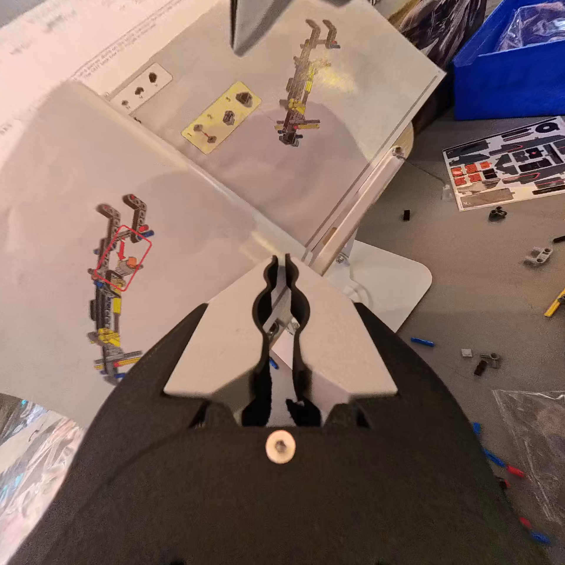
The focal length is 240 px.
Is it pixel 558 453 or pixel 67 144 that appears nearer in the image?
pixel 67 144

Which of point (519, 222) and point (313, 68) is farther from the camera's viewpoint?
point (519, 222)

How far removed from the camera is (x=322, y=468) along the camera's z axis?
46 millimetres

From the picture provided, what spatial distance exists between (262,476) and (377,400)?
34mm

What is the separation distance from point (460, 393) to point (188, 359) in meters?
0.286

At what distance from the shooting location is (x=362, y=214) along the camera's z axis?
0.194 meters

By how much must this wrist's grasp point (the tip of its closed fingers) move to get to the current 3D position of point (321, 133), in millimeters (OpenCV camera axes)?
(34, -115, 56)

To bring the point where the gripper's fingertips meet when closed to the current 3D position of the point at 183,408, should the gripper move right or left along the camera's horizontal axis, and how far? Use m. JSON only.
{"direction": "left", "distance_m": 0.025}

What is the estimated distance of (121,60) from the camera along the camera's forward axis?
19.1 cm

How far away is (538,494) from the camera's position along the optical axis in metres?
0.190

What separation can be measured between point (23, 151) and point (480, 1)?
2.140 feet

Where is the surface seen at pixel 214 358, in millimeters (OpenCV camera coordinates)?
(-21, 23, 72)

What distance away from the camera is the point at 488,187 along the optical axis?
35.3cm

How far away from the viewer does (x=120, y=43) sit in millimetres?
196

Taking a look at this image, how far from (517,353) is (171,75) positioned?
0.407m

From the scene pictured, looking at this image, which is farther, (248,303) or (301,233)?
(301,233)

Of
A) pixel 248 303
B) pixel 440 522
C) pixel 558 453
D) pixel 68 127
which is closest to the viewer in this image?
pixel 440 522

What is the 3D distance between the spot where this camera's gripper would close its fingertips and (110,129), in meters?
0.142

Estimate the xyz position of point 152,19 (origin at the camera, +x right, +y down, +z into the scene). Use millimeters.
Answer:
(-112, -226, 204)

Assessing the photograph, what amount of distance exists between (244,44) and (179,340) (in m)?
0.159

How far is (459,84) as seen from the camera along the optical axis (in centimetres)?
40.3

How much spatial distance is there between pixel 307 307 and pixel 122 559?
7.4 centimetres

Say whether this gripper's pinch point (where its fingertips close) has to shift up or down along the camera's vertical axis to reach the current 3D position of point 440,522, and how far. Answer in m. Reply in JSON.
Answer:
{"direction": "down", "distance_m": 0.056}

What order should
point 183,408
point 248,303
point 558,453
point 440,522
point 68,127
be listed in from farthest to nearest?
1. point 558,453
2. point 68,127
3. point 248,303
4. point 183,408
5. point 440,522

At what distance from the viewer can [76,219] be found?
152 mm

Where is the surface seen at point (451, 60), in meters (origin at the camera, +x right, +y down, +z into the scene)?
(0.295, -0.388, 0.414)

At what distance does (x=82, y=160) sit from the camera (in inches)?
6.05
